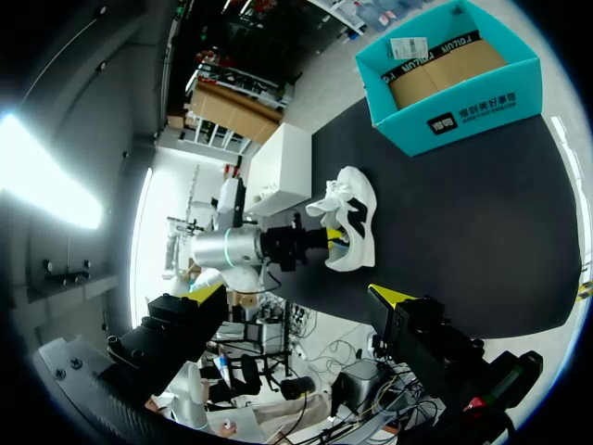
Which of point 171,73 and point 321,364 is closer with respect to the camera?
point 321,364

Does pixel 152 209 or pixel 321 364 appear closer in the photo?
pixel 321 364

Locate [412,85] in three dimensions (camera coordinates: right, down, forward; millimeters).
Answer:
(320, -370, 383)

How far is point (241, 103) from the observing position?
300.8 centimetres

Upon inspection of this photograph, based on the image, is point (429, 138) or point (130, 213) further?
point (130, 213)

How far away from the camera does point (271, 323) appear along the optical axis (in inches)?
75.71

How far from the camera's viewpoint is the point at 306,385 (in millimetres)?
1427

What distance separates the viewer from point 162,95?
3029 millimetres

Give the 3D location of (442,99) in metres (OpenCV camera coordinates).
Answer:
(0.239, -0.197, 0.212)

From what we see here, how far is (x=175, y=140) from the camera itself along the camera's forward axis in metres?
4.236

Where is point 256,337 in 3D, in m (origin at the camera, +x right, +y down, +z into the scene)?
(-0.463, 1.321, 1.855)

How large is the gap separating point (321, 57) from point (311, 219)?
326.4 centimetres

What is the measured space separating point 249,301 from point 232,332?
32.15 inches

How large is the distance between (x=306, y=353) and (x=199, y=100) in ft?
13.559

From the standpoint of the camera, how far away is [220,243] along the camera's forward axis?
0.454 meters

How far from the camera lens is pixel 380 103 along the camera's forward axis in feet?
1.200

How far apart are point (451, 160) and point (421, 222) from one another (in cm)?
15.8

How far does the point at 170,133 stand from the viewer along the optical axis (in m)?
4.161

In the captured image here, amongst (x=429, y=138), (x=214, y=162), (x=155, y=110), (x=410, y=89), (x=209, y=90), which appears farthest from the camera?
(x=214, y=162)

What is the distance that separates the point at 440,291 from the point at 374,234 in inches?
8.86

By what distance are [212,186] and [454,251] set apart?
16.926 ft

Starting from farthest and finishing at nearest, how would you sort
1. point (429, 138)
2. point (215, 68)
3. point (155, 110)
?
point (155, 110)
point (215, 68)
point (429, 138)

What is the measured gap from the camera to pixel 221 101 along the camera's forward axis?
110.39 inches
